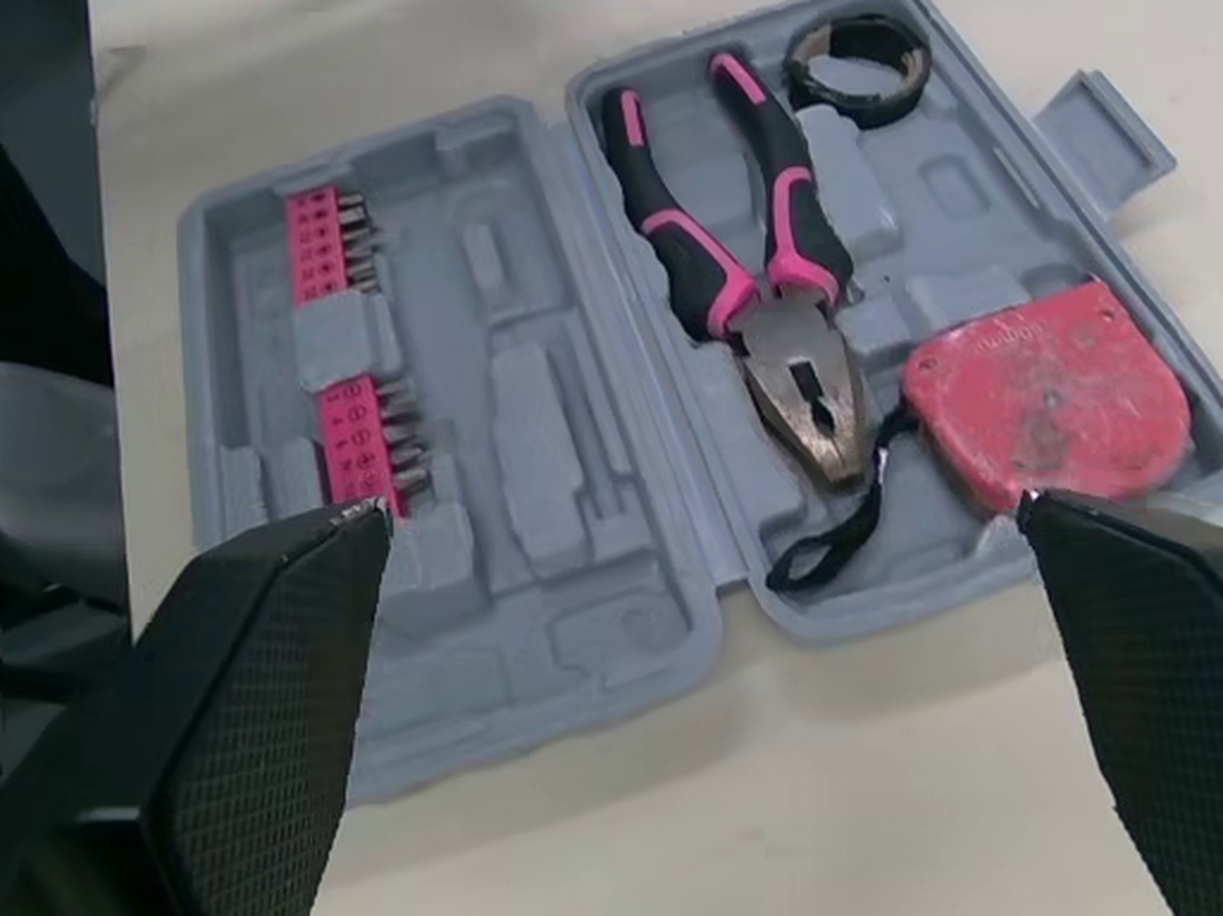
| the black tape roll width across (meters) | 0.04 |
